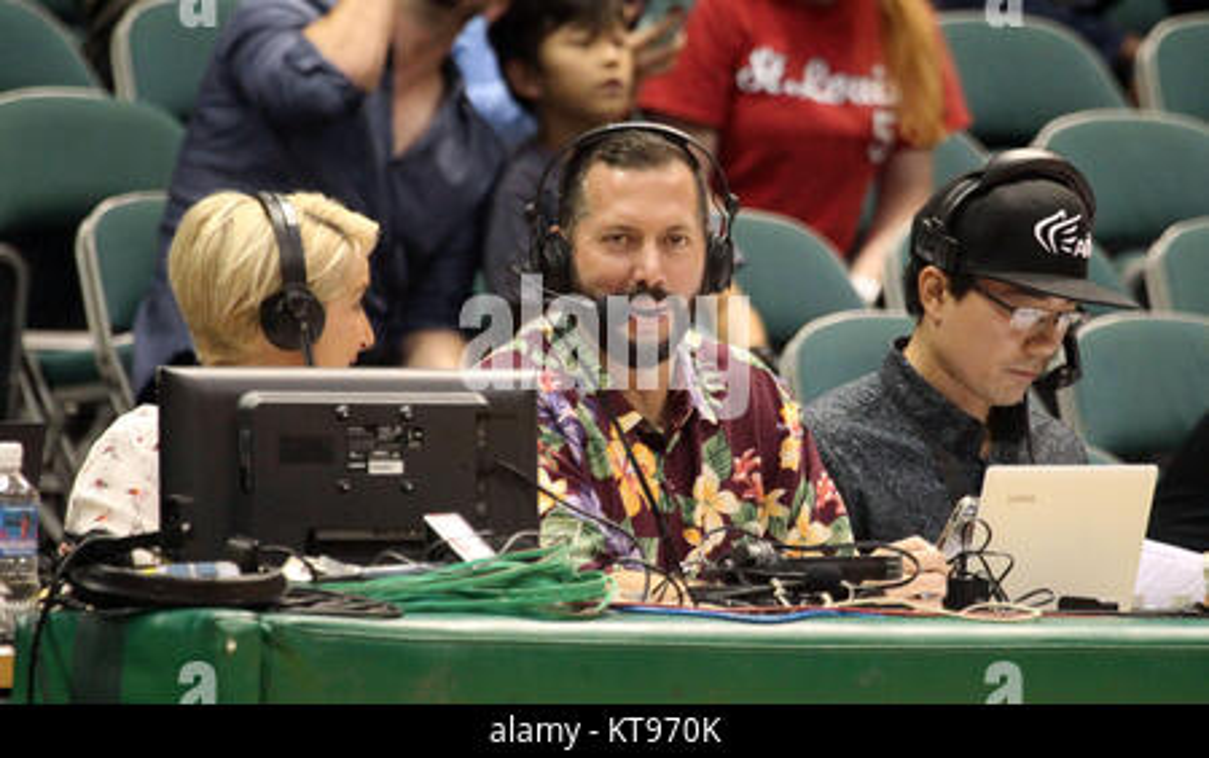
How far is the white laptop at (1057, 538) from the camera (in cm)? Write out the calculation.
Opposite edges: (978, 507), (1152, 507)
Actual size ≈ 20.6 cm
Apparent size = 1152 − 978 = 174 px
Focal length ≈ 4580 px
Distance = focal length × actual size ÷ apparent size = 4580 × 20.6 ÷ 174 = 542.2 cm
